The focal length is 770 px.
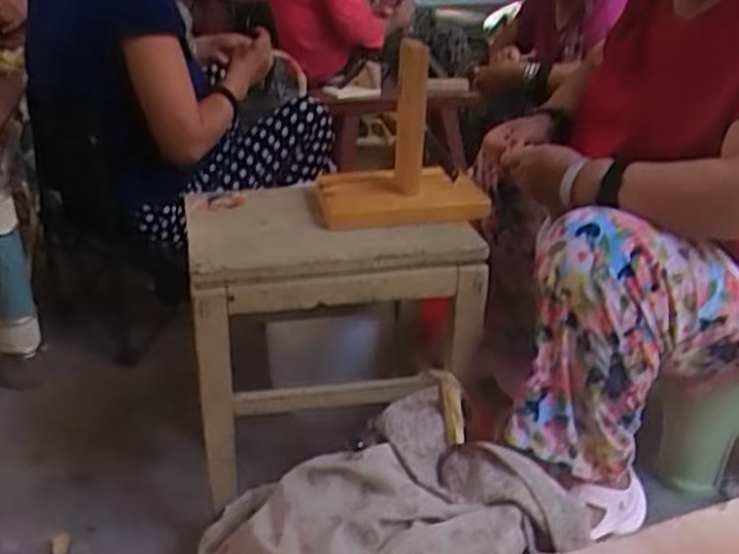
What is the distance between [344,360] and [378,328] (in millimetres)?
105

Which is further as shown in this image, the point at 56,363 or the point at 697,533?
the point at 56,363

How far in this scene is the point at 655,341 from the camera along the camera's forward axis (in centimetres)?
96.9

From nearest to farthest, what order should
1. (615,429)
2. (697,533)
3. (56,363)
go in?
(697,533) < (615,429) < (56,363)

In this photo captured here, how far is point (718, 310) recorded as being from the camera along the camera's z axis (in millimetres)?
999

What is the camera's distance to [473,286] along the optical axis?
39.68 inches

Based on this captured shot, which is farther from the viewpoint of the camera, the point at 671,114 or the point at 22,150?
the point at 22,150

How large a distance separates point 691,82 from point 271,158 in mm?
851

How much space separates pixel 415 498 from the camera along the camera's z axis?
88.3 cm

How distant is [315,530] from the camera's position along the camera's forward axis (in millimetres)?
900

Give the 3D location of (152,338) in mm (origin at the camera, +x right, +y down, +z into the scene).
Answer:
(-505, 144, 1800)

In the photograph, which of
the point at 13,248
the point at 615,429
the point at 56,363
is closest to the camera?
the point at 615,429

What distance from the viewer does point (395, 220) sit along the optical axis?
1052mm

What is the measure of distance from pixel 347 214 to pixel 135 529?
0.572 meters

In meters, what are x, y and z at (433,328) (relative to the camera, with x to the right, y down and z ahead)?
(0.113, 0.092, 1.374)

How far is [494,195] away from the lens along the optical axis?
1357 mm

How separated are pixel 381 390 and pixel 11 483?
652 mm

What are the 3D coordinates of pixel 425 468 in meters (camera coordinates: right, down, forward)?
(0.070, 0.240, 0.968)

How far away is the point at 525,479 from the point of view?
0.900m

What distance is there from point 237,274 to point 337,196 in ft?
0.704

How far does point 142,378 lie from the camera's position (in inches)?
57.88

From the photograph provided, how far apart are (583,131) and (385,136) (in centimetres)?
165.1

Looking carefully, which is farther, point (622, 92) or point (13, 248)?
point (13, 248)
